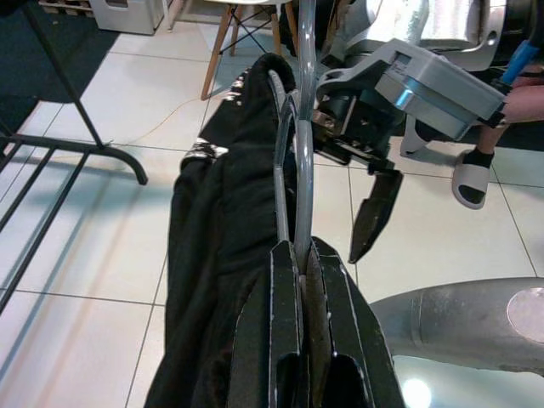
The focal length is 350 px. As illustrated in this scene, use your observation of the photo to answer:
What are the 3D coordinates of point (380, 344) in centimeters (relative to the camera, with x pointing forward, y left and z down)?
(6.6, -2.1, 2.8)

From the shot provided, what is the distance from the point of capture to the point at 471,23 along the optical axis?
0.218 meters

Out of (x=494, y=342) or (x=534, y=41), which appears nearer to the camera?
(x=534, y=41)

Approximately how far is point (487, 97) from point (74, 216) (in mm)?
1153

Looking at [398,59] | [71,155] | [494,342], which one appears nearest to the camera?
[398,59]

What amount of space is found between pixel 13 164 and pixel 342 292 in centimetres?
134.8

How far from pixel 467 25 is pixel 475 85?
11.7cm

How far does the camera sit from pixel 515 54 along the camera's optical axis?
201 mm

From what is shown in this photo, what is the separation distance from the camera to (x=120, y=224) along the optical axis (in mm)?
1056

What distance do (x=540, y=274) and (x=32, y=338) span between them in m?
1.443

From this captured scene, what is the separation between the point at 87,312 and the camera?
0.896 m

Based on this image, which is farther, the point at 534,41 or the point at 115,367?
the point at 115,367

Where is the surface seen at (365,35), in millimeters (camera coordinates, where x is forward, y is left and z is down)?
(218, -59, -108)

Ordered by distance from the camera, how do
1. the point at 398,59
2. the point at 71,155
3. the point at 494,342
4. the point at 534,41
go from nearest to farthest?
1. the point at 398,59
2. the point at 534,41
3. the point at 494,342
4. the point at 71,155

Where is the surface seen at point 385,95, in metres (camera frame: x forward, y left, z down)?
(0.159, -0.053, -0.050)

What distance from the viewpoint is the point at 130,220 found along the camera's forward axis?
1.070 metres

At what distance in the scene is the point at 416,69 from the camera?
0.139 meters

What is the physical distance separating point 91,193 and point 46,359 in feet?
1.642

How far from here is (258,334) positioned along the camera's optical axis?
0.068 m

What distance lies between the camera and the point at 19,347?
834 millimetres

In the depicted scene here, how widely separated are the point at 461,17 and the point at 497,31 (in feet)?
0.077

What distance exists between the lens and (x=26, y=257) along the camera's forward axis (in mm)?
832

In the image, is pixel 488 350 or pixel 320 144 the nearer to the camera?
pixel 320 144
